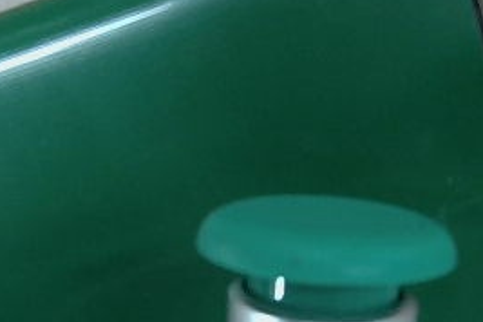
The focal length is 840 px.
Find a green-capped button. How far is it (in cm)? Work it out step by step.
Pixel: (324, 257)
Edge pixels: (205, 257), (454, 257)
Size in the image = 454 - 205 = 249 px
Actual size ≈ 4.3 cm
Depth = focal length × actual size / size in the image = 840 × 4.3 / 249 = 14.5 cm
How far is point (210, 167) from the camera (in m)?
0.187
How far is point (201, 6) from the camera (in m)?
0.177
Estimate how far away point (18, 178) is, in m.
0.195
